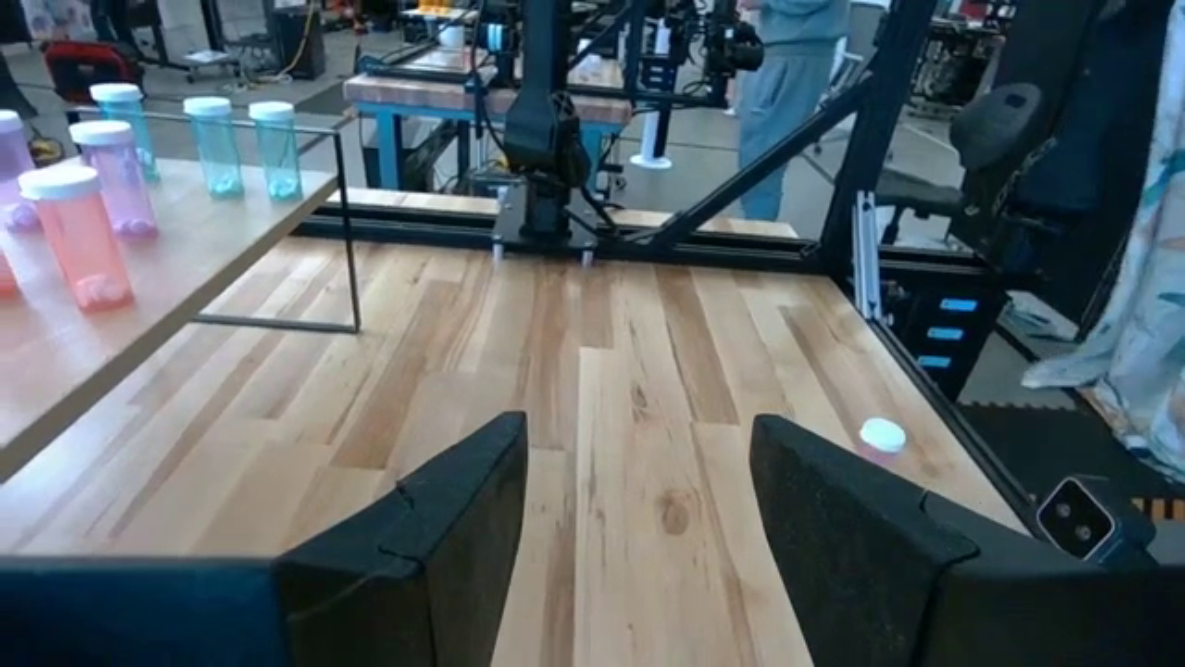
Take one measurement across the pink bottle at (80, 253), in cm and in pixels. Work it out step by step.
Physical span: about 6.6 cm
Edges: (54, 166), (97, 310)
Span in pixels = sqrt((97 - 54)^2 + (310 - 166)^2) = 150 px
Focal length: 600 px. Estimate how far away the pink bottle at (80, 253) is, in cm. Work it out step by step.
Distance from the camera = focal length * physical span / span in pixels = 600 * 6.6 / 150 = 26.4 cm
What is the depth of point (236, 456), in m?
0.41
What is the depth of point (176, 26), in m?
4.47
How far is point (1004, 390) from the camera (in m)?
2.14
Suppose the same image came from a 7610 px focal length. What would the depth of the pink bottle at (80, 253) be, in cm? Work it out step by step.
Distance from the camera = focal length * physical span / span in pixels = 7610 * 6.6 / 150 = 334.8 cm
